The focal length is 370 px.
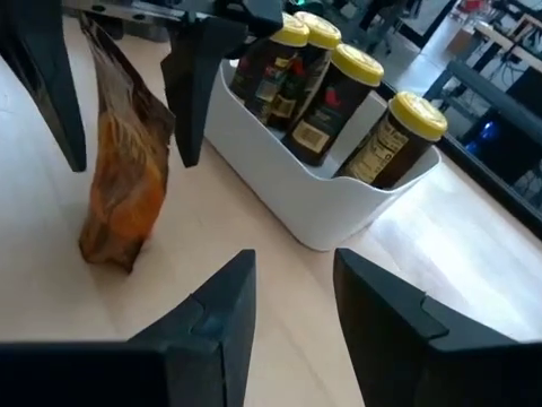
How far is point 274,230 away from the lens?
0.30 m

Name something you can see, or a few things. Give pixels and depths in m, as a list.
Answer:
- brown-and-orange spice packet [125, 170]: 0.182 m

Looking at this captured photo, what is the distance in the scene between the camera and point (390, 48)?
3.84 m

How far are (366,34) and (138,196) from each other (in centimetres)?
400.7

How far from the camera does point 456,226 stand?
1.379ft

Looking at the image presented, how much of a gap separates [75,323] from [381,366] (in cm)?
16.8

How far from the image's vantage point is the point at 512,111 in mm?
2742

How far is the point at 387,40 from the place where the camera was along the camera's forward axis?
396.4cm

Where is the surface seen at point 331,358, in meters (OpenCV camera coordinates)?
(0.039, 0.101, 0.238)

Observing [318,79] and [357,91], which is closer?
[357,91]

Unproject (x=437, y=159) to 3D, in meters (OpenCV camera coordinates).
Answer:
(0.139, -0.036, 0.308)

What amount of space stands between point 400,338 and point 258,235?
0.21 m

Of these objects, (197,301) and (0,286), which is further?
(0,286)

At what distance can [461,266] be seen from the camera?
1.216ft

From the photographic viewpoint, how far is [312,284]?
0.898 ft

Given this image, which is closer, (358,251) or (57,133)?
(57,133)

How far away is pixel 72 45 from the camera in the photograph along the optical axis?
358 millimetres

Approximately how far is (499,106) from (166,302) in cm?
326.5
